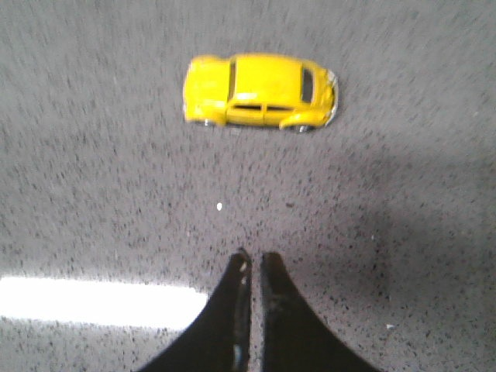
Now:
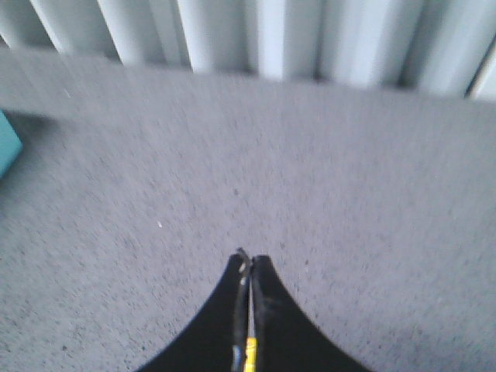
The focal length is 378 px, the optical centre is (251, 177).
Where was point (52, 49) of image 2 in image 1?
out of view
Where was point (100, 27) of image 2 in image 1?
out of view
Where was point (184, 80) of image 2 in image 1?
out of view
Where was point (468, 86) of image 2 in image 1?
out of view
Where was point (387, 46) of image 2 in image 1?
out of view
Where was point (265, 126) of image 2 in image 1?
out of view
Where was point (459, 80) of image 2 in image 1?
out of view
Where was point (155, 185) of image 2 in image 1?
out of view
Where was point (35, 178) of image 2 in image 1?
out of view
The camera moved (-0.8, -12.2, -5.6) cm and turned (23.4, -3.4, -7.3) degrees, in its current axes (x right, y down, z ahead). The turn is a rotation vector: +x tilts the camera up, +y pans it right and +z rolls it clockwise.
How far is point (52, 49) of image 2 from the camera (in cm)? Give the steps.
In image 1: out of view, so can't triangulate
Depth by eye ≈ 64.8 cm
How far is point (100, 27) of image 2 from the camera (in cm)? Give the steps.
In image 1: out of view, so can't triangulate
Depth by eye ≈ 61.3 cm
